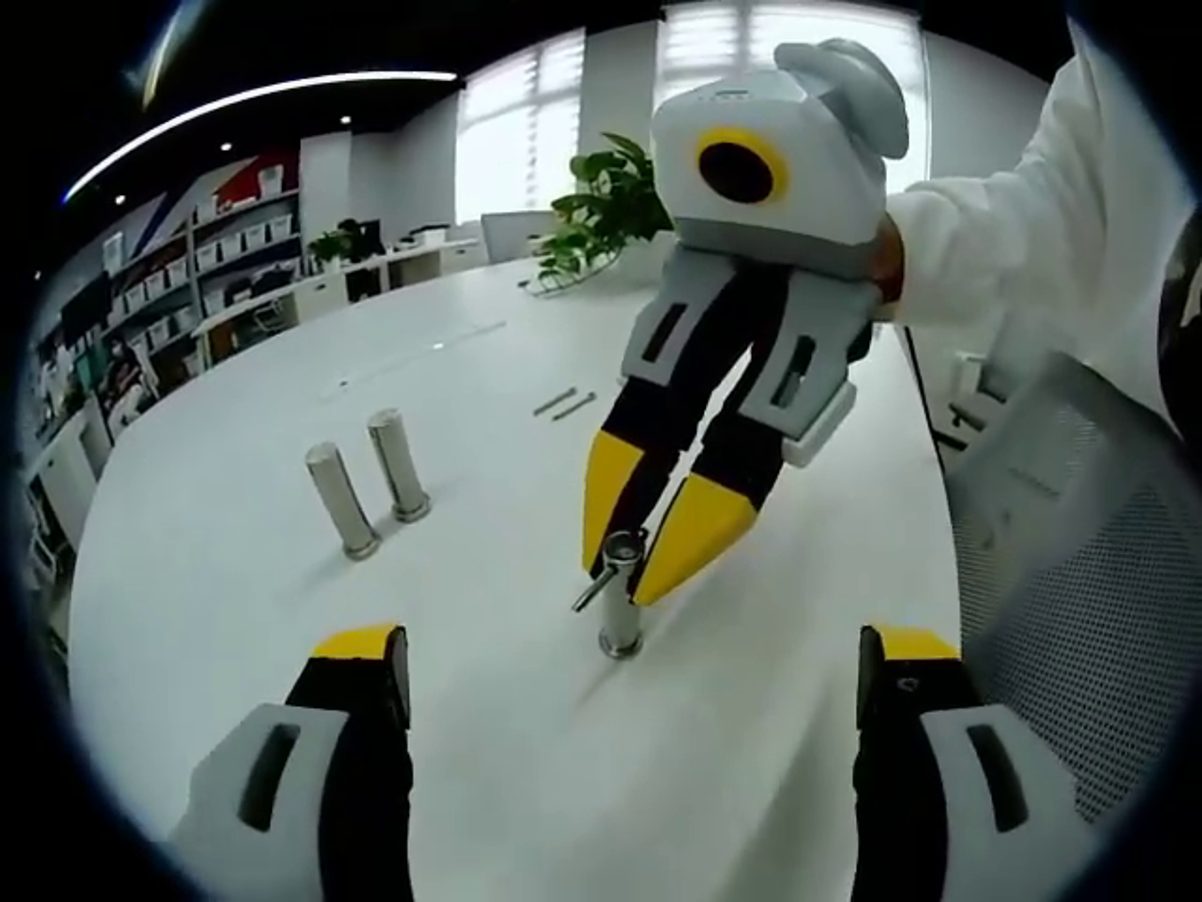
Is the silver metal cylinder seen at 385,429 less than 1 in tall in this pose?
no
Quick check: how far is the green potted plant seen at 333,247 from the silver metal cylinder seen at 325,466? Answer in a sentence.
Measured point to point, the green potted plant seen at 333,247 and the silver metal cylinder seen at 325,466 are 125.4 in apart.
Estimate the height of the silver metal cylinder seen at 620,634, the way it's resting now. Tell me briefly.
The silver metal cylinder seen at 620,634 stands 2.5 in high.
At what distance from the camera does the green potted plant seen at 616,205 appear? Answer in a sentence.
Relative to the camera, the green potted plant seen at 616,205 sits at a depth of 27.4 in.
